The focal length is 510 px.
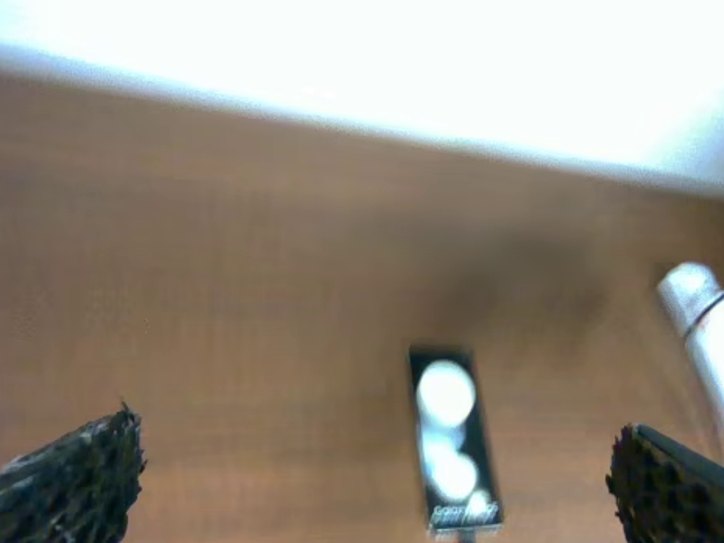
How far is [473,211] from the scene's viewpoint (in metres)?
0.598

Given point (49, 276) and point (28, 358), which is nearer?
point (28, 358)

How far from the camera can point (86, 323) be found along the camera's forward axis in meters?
0.404

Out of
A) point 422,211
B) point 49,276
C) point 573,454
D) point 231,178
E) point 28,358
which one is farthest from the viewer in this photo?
point 422,211

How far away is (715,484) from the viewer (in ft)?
0.227

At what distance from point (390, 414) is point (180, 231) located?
0.822 feet

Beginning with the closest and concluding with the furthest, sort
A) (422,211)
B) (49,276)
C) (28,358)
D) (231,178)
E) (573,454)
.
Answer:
(28,358) < (49,276) < (573,454) < (231,178) < (422,211)

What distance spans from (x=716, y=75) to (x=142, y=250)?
2.389 ft

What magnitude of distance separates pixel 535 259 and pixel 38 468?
57.5cm

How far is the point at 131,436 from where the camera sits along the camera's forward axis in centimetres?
9.5

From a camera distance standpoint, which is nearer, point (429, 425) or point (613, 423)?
point (429, 425)

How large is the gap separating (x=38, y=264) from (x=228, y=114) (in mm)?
247

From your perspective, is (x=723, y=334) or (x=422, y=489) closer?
(x=422, y=489)

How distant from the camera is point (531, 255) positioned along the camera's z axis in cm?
58.9

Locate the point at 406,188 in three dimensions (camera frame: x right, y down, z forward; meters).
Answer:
(0.052, -0.096, 0.583)

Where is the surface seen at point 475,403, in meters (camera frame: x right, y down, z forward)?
(0.105, 0.121, 0.462)

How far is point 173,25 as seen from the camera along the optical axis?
1.753ft

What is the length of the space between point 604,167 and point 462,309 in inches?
15.33

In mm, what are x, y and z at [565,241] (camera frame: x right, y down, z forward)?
(255, -38, 620)

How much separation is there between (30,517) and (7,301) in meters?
0.396

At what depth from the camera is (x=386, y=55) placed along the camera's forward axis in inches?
23.00

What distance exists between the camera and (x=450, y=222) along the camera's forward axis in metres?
0.578

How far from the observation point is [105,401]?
38.0cm
